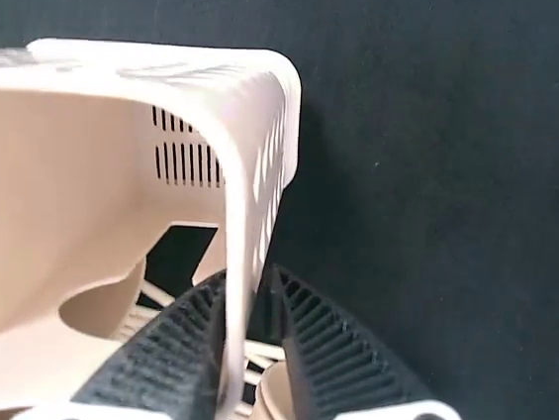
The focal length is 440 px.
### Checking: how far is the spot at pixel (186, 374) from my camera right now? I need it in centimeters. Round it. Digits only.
9

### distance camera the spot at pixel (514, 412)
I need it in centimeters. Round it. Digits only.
23

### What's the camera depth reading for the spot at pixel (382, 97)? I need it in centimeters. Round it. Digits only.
22

